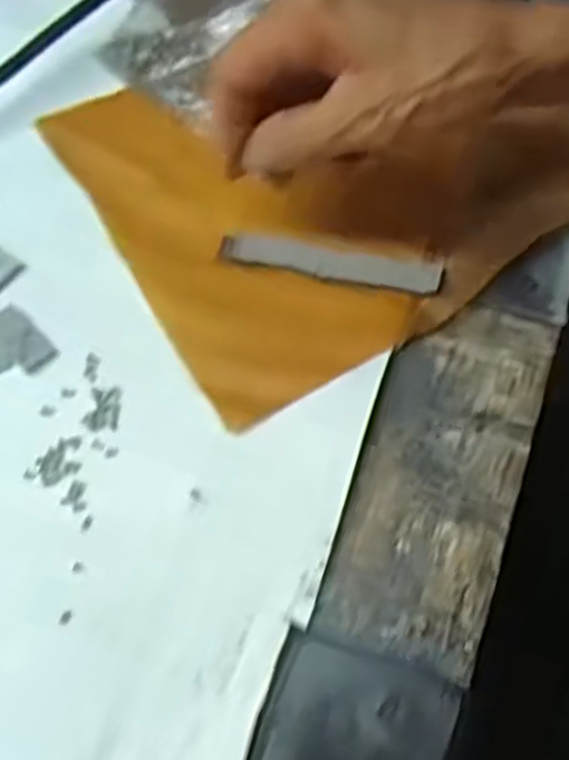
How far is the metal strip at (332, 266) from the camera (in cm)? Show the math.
Edges: (220, 245), (442, 281)
Actual span ≈ 9.2 cm
Apparent span = sqrt((442 - 220)^2 + (281 - 245)^2) = 225 px
Focal length ≈ 870 px
Depth = focal length * actual span / apparent span = 870 * 9.2 / 225 = 35.6 cm
